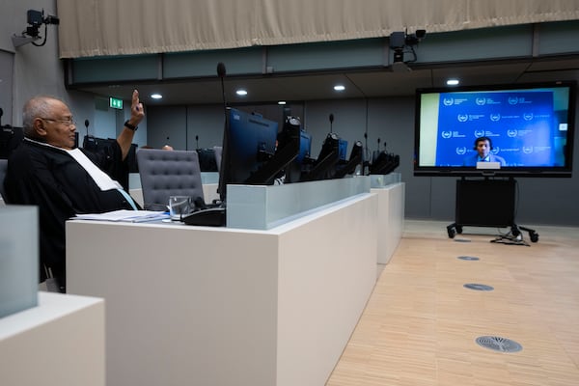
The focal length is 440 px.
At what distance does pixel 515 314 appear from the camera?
9.15 feet

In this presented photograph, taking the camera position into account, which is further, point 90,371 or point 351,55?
point 351,55

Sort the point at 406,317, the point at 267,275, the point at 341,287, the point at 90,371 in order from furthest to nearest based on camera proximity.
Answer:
the point at 406,317 > the point at 341,287 > the point at 267,275 > the point at 90,371

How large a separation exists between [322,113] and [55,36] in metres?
4.68

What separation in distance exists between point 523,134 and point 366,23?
2.38 meters

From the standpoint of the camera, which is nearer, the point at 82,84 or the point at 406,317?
the point at 406,317

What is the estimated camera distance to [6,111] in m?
6.12

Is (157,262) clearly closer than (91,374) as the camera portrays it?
No

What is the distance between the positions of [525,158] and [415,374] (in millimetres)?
4354

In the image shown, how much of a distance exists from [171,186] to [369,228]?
4.59 ft

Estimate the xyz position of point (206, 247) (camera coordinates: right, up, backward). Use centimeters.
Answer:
(-25, -16, -133)

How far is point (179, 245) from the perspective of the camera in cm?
135

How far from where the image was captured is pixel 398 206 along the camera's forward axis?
5.28 meters

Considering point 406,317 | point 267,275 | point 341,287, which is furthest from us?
point 406,317

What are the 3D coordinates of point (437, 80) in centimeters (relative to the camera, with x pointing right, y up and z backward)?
(227, 172, -673)

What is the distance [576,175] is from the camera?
23.6 feet

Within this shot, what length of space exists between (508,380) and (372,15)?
15.5ft

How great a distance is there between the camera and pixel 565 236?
605 cm

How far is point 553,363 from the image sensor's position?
2.08 m

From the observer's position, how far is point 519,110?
538 centimetres

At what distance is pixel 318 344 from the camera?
1.70 meters

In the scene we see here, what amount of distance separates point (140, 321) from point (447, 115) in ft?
16.8

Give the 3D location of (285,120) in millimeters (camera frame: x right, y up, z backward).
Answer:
(-17, 290, -1748)
